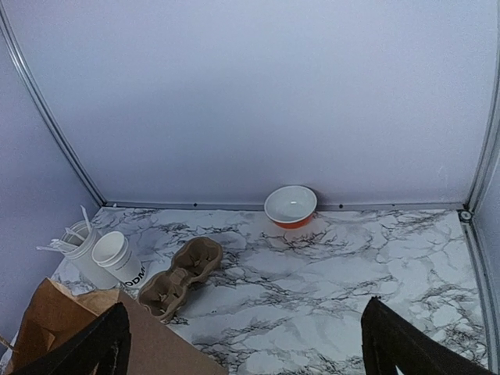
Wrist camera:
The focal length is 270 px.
Edge to edge, how wide is the orange bowl? -> 4.5 inches
Which is nearer in depth, the orange bowl or the lidless white cup seen at (112, 253)? -> the lidless white cup
i need the depth for the brown pulp cup tray -> 21.1 inches
